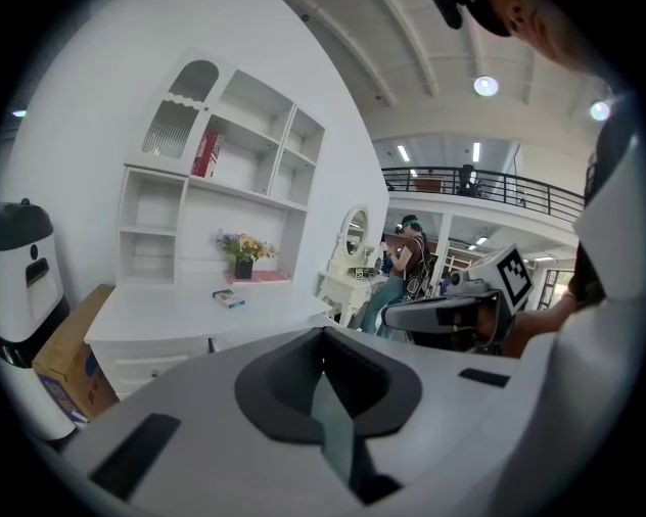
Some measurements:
What depth does the camera see point (422, 213) at? 12.2 ft
Does point (354, 127) appear closer to the camera than point (337, 119) in this picture? Reply YES or NO. NO
Is point (282, 256) nearer the camera than point (361, 279), or is it the reverse? Point (282, 256)
Compute the norm of the vector from point (361, 279) to point (428, 197). 11.2 ft
how much behind point (369, 225) is point (428, 197) 4.3 ft
Taking depth into account, what's the distance between point (422, 213) and point (354, 127)? 10.8 ft
